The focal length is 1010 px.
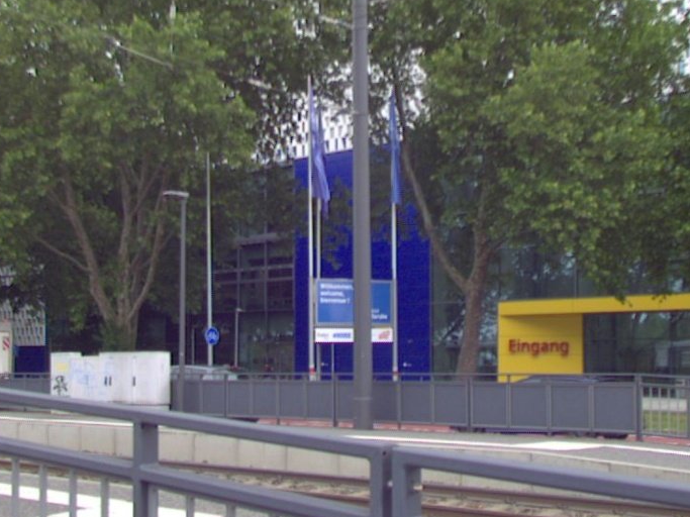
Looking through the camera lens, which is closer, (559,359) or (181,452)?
(181,452)

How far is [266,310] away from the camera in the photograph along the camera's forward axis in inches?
2745

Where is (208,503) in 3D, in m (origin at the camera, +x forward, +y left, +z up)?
(11.61, 1.61, -2.79)

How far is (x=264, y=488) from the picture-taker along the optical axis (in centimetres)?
1329

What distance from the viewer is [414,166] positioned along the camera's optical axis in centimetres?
4317

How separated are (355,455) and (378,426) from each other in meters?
3.66

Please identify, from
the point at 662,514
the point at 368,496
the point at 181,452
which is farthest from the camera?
the point at 181,452

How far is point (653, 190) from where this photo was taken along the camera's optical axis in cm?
3530

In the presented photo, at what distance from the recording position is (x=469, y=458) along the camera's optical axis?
12.6 meters

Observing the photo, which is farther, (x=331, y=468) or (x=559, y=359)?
(x=559, y=359)

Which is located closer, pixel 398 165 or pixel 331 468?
pixel 331 468

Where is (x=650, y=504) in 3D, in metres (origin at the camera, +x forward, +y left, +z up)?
(10.37, -3.12, -2.47)

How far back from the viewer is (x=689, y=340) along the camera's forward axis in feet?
171

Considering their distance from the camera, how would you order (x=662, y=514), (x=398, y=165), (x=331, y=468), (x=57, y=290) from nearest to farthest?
1. (x=662, y=514)
2. (x=331, y=468)
3. (x=398, y=165)
4. (x=57, y=290)

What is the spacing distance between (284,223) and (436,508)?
108 feet

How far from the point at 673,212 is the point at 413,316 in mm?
28313

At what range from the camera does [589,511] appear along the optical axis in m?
10.7

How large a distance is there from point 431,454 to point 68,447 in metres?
7.88

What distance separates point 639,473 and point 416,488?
101 inches

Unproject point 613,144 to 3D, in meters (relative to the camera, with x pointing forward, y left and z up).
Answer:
(30.92, -8.00, 3.25)

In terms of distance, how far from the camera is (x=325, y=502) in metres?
11.1

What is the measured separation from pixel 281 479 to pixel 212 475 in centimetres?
136

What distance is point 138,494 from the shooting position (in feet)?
40.8
